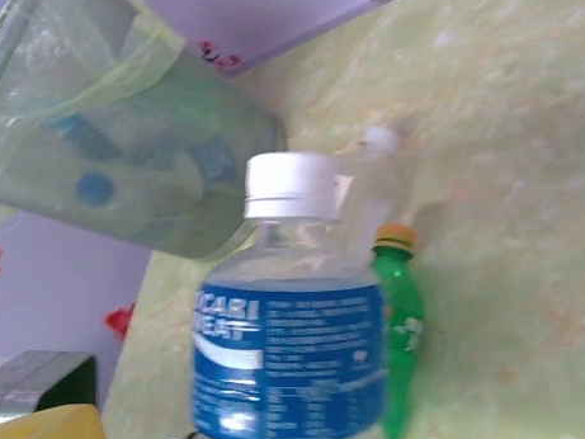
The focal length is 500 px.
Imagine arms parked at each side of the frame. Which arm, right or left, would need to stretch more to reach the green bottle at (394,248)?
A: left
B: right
A: left
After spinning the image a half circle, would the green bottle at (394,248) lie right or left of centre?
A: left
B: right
A: left
